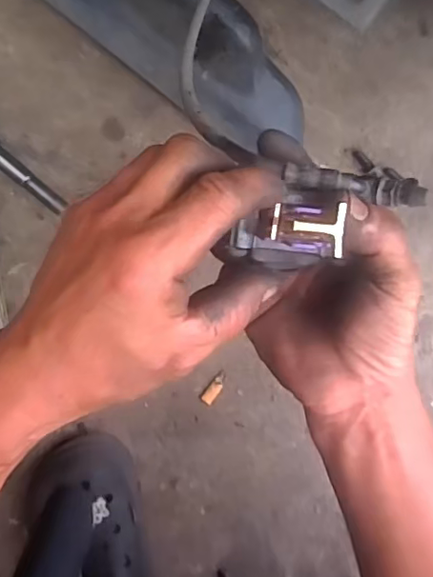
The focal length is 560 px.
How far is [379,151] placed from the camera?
1.796ft

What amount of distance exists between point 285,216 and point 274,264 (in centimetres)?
4.3

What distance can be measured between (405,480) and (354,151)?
0.327m

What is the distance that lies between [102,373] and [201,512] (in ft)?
1.293

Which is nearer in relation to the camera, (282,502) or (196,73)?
(196,73)

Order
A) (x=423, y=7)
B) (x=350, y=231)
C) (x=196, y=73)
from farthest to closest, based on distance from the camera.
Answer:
(x=423, y=7) → (x=196, y=73) → (x=350, y=231)

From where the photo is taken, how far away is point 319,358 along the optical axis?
0.303m

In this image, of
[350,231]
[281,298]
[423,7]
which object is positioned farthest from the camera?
[423,7]

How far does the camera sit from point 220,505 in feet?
1.865

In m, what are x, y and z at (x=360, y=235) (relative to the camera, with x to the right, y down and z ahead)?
(0.062, -0.025, 0.259)

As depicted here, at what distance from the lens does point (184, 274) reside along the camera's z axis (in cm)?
21.2

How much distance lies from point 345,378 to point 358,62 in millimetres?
352

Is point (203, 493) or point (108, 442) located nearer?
point (108, 442)

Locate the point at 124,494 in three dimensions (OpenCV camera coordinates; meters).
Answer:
(-0.084, 0.179, 0.504)

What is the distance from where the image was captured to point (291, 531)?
586 millimetres

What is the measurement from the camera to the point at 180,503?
56.4cm

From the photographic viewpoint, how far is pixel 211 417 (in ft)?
1.825

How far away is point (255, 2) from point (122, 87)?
0.145 metres

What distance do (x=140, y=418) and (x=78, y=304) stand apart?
13.99 inches

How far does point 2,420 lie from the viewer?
8.62 inches

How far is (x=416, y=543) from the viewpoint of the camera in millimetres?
315

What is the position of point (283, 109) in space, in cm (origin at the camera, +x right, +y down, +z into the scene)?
(5.6, -15.8, 48.4)

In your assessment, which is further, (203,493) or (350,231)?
(203,493)
